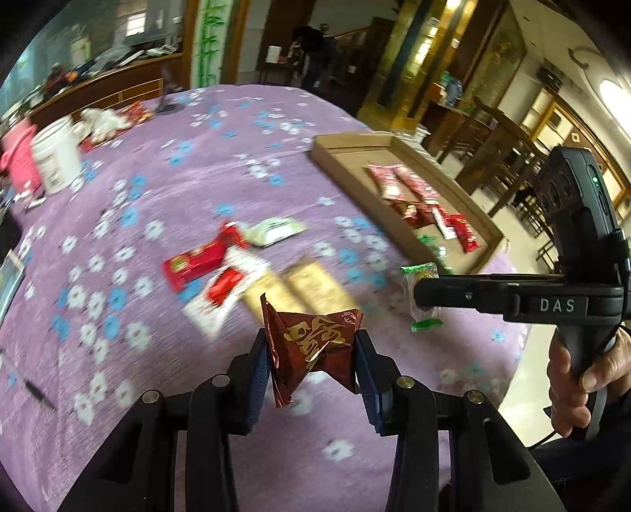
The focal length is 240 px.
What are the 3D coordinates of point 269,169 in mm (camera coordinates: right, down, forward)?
(-60, -144, 318)

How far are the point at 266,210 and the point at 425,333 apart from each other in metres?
0.222

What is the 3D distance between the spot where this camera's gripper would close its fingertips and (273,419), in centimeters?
8.2

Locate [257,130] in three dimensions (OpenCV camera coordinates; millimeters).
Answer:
(-101, -266, 391)

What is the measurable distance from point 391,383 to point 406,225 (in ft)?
0.733

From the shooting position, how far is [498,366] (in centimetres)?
21.1

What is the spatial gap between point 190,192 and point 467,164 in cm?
114.3

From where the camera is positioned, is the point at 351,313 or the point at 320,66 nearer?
the point at 351,313

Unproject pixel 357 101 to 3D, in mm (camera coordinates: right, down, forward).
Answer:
(546, -2039, 2330)

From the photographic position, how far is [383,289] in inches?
9.70

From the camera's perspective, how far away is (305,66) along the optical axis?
236.3 cm

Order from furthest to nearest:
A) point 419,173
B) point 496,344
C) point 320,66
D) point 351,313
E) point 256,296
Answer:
point 320,66 → point 419,173 → point 496,344 → point 256,296 → point 351,313

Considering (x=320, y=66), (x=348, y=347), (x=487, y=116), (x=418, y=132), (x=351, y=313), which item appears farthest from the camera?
(x=487, y=116)

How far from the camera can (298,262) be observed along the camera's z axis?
0.238 m

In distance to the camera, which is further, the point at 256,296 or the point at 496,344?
the point at 496,344

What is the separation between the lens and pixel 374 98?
1.788 metres

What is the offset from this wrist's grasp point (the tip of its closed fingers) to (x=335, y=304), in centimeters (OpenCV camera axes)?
(2.1, -0.6, 8.3)

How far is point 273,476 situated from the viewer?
12.5 cm

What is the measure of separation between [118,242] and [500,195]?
416.1 cm

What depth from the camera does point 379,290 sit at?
0.805ft

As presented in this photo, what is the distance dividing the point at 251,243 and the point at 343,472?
0.731 ft

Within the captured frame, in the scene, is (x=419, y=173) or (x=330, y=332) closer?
(x=330, y=332)

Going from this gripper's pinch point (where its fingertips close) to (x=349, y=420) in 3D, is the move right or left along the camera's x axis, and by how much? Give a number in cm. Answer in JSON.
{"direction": "right", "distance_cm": 3.0}

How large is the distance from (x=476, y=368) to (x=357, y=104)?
2935 mm

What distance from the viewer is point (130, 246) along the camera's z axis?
20.0cm

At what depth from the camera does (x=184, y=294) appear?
19.2 centimetres

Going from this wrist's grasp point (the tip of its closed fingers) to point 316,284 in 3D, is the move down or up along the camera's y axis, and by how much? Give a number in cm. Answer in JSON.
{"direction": "up", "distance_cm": 2.3}
